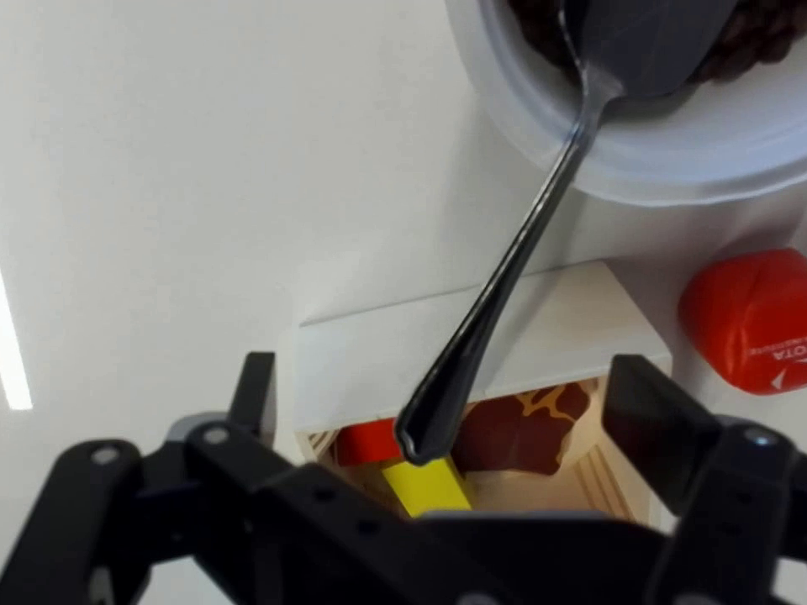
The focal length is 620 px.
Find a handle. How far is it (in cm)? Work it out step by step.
Position in the image: (429, 418)
Opposite edges: (410, 461), (597, 86)
Size in pixels = sqrt((597 - 410)^2 + (461 - 86)^2) = 419 px
Actual size ≈ 12.4 cm
Depth = focal length * actual size / size in pixels = 620 * 12.4 / 419 = 18.3 cm
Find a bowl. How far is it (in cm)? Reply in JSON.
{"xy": [719, 144], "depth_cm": 19.0}
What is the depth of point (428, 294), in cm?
27.1
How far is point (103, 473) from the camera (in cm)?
10.2
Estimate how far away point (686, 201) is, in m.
0.185
